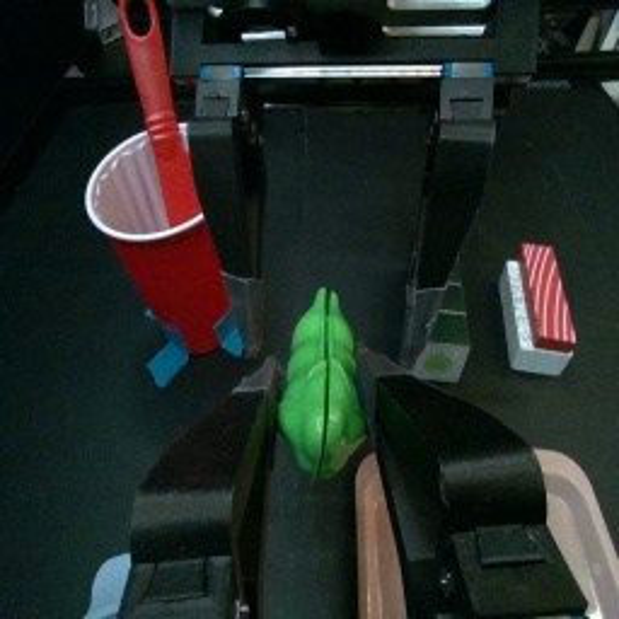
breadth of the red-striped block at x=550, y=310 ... 3 cm
